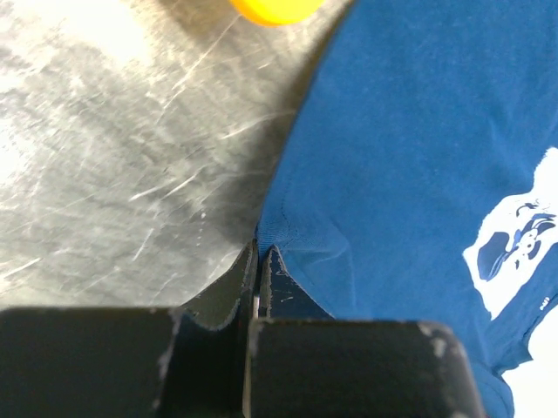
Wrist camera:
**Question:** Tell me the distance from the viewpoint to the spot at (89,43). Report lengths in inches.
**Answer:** About 5.4 inches from the camera.

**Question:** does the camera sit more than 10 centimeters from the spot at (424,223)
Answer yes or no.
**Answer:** yes

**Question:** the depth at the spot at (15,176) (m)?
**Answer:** Its depth is about 0.142 meters.

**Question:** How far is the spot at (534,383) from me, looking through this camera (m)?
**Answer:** 0.669 meters, roughly.

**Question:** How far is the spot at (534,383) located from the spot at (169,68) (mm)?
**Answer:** Just about 861 millimeters.

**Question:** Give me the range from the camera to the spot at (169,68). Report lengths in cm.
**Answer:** 15.6 centimeters.

